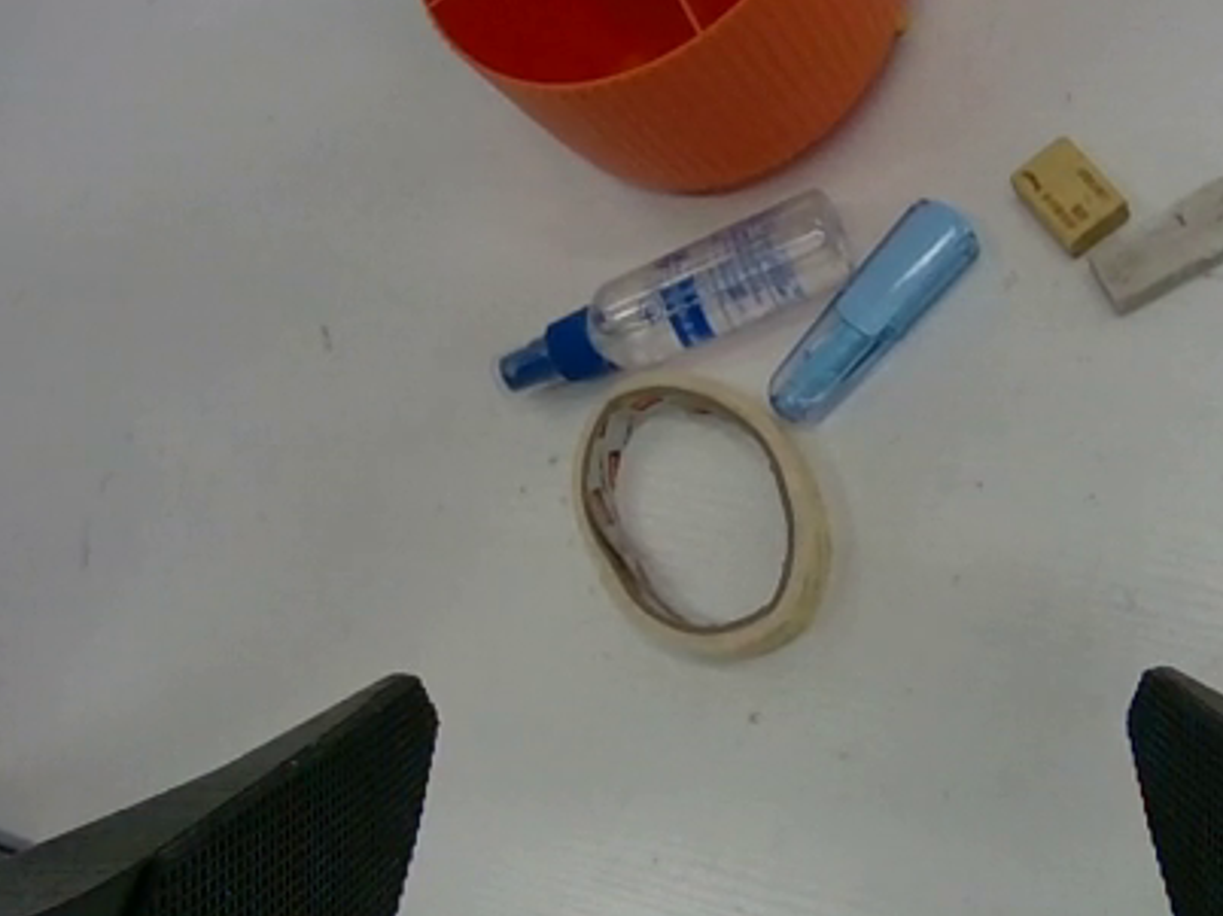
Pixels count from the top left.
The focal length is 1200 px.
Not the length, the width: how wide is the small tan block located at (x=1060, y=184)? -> 2.2cm
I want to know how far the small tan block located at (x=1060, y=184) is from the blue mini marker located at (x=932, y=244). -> 4.3cm
